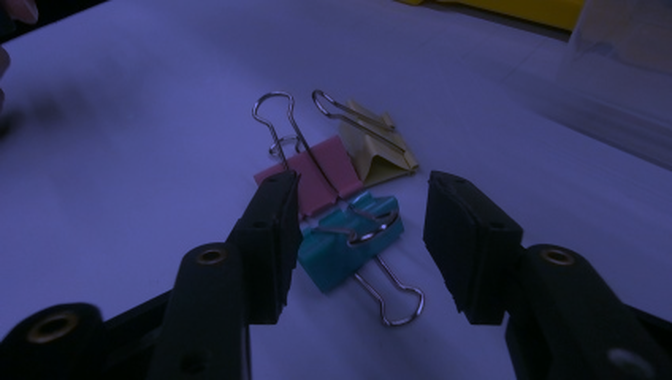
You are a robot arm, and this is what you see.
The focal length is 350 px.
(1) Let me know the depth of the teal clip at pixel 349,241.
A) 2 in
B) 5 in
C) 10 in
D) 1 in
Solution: B
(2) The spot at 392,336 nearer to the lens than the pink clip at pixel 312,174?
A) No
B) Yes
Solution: B
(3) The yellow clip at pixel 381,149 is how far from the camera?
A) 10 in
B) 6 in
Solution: B
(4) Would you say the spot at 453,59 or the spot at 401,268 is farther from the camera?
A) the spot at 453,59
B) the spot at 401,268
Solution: A
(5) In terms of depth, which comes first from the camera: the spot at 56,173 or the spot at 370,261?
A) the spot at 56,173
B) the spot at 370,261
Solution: B
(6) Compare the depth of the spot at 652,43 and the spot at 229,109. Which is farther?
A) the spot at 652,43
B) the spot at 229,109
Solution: B
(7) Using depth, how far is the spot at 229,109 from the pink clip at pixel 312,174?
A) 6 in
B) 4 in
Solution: B
